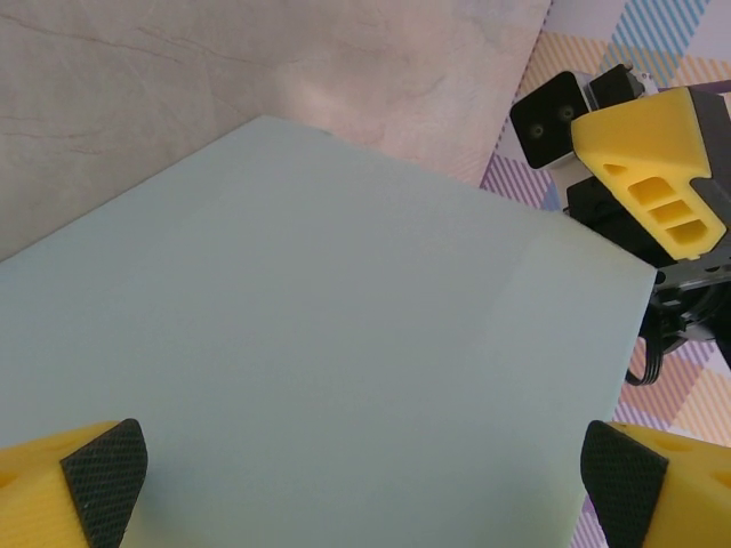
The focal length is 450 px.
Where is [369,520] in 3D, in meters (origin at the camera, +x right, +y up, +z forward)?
(0.002, -0.054, 0.099)

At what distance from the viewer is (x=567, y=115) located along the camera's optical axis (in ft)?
0.759

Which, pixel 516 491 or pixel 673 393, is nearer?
pixel 516 491

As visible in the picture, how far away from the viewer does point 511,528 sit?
9.9 centimetres

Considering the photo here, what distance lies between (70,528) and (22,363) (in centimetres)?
7.1

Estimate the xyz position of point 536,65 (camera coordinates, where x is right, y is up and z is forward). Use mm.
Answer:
(250, 296, 628)

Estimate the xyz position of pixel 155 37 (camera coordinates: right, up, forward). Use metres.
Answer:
(-0.074, 0.087, 0.161)

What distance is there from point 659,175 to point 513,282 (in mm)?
56

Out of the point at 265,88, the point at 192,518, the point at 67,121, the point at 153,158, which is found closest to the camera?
the point at 192,518

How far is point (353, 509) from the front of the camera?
0.328ft

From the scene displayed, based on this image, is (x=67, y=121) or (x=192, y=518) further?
(x=67, y=121)

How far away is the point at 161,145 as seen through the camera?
0.181 meters

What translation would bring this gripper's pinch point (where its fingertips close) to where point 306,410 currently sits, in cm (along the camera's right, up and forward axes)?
(-1.4, 0.0, 2.3)

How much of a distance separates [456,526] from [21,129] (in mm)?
166

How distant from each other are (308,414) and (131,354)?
0.176 ft

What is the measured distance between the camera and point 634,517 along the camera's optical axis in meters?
0.077

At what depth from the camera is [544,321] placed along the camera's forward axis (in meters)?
0.139

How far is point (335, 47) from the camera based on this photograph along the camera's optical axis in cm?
24.6

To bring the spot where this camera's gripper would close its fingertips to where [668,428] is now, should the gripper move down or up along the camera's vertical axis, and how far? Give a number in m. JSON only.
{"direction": "down", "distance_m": 0.168}

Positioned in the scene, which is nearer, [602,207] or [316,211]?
[316,211]

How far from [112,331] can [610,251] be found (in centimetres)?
16.8

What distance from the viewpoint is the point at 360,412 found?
4.55 inches

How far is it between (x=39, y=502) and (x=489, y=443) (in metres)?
0.093

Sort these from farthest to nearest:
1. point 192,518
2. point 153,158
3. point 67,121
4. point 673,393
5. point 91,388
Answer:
point 673,393
point 153,158
point 67,121
point 91,388
point 192,518

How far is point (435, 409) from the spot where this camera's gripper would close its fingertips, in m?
0.031

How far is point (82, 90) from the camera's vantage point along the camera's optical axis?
0.147m

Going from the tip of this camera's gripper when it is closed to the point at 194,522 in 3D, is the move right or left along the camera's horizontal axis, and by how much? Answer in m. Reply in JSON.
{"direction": "left", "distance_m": 0.037}
